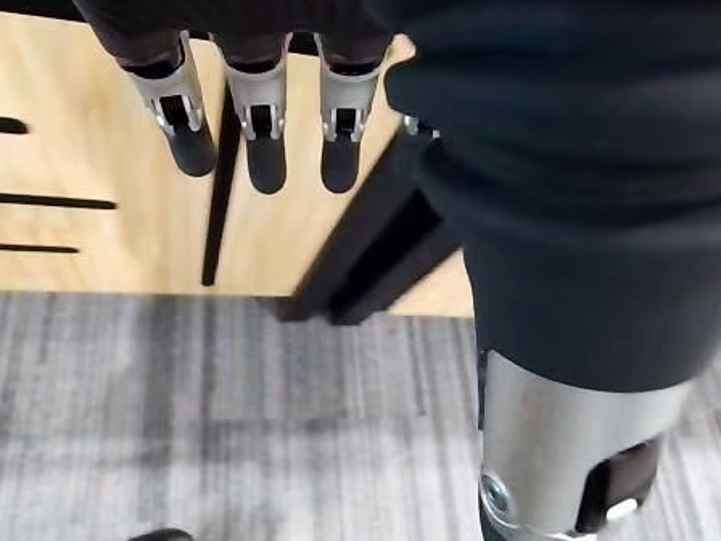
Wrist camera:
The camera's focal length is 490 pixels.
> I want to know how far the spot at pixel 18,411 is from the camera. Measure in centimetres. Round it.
63 cm
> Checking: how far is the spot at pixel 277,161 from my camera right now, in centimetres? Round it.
19 cm
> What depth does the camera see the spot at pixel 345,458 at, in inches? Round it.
29 in
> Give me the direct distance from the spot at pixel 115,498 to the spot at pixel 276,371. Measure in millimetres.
289 mm
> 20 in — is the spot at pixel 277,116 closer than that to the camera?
yep
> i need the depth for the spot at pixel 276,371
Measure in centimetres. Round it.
76 cm
